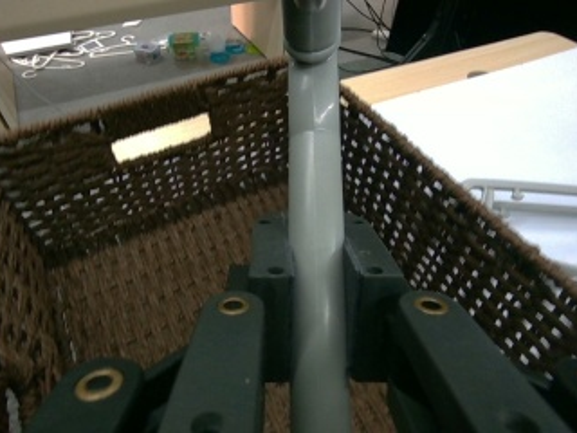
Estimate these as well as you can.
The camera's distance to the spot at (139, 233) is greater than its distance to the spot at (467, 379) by 28.3 cm.
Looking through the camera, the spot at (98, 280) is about 30.5 cm away.
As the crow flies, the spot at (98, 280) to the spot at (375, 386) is 22.3 cm.
